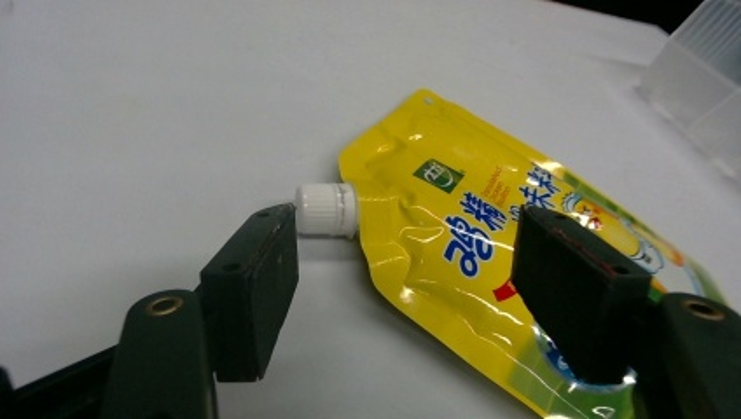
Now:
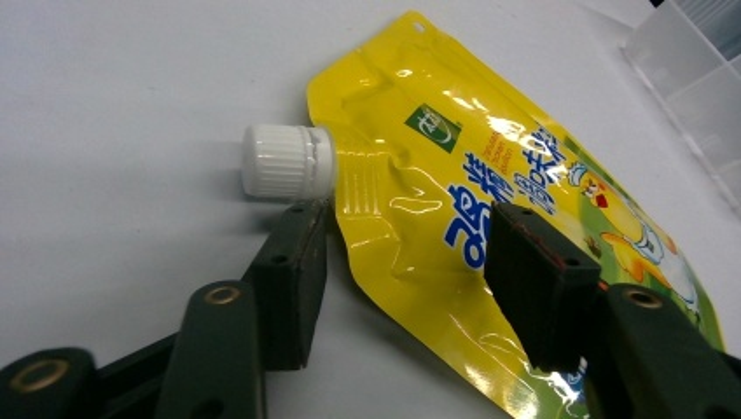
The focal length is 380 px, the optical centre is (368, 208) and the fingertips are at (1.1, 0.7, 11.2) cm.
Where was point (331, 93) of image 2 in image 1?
[357, 158]
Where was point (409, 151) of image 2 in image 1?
[415, 194]
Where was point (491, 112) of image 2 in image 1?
[491, 159]
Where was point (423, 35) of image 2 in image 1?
[432, 106]
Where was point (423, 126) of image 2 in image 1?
[428, 175]
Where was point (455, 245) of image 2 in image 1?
[452, 260]
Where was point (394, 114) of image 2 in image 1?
[405, 169]
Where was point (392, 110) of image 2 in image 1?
[404, 166]
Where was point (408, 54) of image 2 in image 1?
[418, 123]
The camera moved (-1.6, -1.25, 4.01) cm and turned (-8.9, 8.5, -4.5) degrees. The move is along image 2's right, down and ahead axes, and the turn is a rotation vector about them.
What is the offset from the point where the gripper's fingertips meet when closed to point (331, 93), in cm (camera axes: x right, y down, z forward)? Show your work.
In image 1: (357, 158)
Lens distortion: small
Corrected for the turn = (357, 158) rotated by (8.9, -8.5, 4.5) degrees = (305, 92)
Parallax in x = 305 - 331 = -26 px
Pixels from centre = 305 - 368 = -63 px
Depth = (focal length * move right - pixels from centre * move ahead) / parallax = (380 * (-1.6) - (-63) * 4.01) / (-26) = (-608 - (-252.63)) / (-26) = -355.37 / (-26) = 13.7 cm
Right of the camera = (x - centre x) * depth / focal length = (331 - 368) * 13.7 / 380 = -1.3 cm
Down from the camera = (y - centre y) * depth / focal length = (93 - 208) * 13.7 / 380 = -4.1 cm
Offset = (right, down, depth) - fingertips = (-1.3, -4.1, 13.7) - (1.1, 0.7, 11.2) = (-2.4, -4.8, 2.5) cm
Between the fingers? no
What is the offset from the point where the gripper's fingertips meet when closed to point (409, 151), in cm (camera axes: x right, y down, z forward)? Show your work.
In image 1: (415, 194)
Lens distortion: small
Corrected for the turn = (415, 194) rotated by (8.9, -8.5, 4.5) degrees = (362, 136)
Parallax in x = 362 - 409 = -47 px
Pixels from centre = 362 - 368 = -6 px
Depth = (focal length * move right - pixels from centre * move ahead) / parallax = (380 * (-1.6) - (-6) * 4.01) / (-47) = (-608 - (-24.06)) / (-47) = -583.94 / (-47) = 12.4 cm
Right of the camera = (x - centre x) * depth / focal length = (409 - 368) * 12.4 / 380 = 1.3 cm
Down from the camera = (y - centre y) * depth / focal length = (151 - 208) * 12.4 / 380 = -1.9 cm
Offset = (right, down, depth) - fingertips = (1.3, -1.9, 12.4) - (1.1, 0.7, 11.2) = (0.2, -2.6, 1.2) cm
Between the fingers? no
